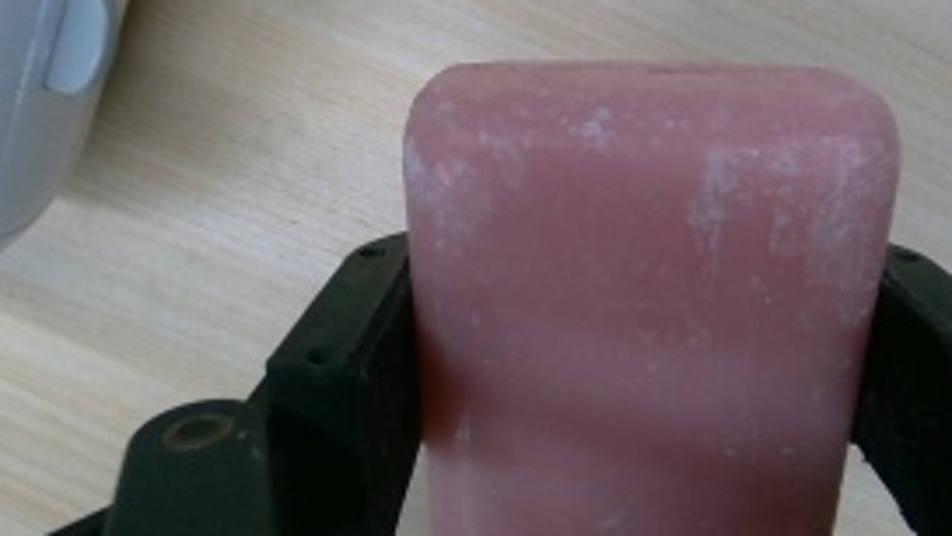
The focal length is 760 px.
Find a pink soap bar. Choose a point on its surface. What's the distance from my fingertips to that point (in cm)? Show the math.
Where the fingertips would meet: at (626, 285), depth ≈ 11.2 cm
Pink soap bar: at (652, 201), depth ≈ 7.6 cm
Forward = object depth − fingertip depth = 7.6 − 11.2 = -3.6 cm
Right of the fingertips ≈ 0.0 cm
Down from the fingertips ≈ -1.0 cm
Total distance = √(forward² + right² + down²) = √((-3.6)² + 0.0² + (-1.0)²) = 3.7 cm
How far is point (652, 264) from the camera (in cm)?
7.8
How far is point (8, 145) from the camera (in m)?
0.12
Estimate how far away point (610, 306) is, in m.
0.08
